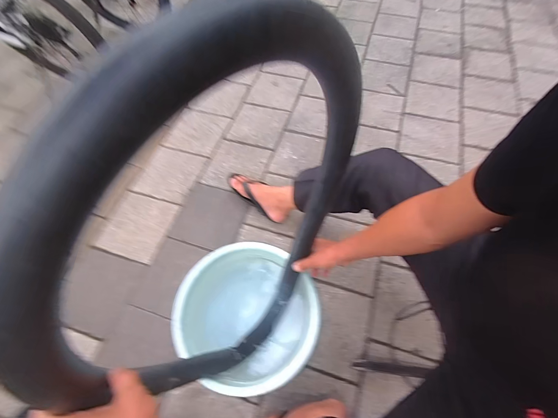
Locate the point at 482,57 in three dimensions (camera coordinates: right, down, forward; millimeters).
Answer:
(1088, -808, 1476)

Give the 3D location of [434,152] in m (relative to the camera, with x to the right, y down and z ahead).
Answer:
(0.652, -0.237, 1.160)

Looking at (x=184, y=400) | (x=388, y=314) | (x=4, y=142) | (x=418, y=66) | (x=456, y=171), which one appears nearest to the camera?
(x=184, y=400)

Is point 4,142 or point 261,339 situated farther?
point 4,142

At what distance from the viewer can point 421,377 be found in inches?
29.88

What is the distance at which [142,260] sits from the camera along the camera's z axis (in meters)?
0.97

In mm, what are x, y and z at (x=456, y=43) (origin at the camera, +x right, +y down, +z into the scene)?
(1006, -939, 1567)

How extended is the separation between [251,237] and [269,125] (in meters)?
0.55

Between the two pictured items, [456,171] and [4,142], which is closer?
[456,171]

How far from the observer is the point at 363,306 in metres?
0.88

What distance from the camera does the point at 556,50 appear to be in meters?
1.45

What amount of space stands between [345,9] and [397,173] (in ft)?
5.24

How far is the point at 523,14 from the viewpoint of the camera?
1.66m

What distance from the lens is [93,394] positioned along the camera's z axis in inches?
12.80

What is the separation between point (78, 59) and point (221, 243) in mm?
1172

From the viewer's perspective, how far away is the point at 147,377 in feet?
1.66

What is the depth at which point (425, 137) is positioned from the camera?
1197 millimetres

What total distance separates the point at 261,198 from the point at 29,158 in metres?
0.82

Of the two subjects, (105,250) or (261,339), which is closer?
(261,339)

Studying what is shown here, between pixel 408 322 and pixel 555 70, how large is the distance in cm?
152.4

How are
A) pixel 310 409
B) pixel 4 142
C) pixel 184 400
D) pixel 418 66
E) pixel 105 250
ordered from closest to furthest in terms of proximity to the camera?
pixel 310 409, pixel 184 400, pixel 105 250, pixel 4 142, pixel 418 66

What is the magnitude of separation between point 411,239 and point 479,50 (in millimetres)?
1624

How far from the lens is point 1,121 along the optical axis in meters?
1.29
